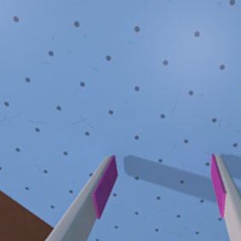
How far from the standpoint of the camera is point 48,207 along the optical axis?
0.600ft

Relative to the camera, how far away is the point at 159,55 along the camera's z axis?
0.12 m

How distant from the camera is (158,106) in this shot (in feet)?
0.42

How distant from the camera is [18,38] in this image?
0.452 ft

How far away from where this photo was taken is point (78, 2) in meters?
0.12

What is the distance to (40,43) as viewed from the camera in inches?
5.32

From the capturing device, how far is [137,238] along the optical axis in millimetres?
174

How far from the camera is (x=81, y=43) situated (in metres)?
0.13

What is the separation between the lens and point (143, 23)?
4.51 inches

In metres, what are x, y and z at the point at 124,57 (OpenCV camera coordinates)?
(0.005, -0.036, 0.124)
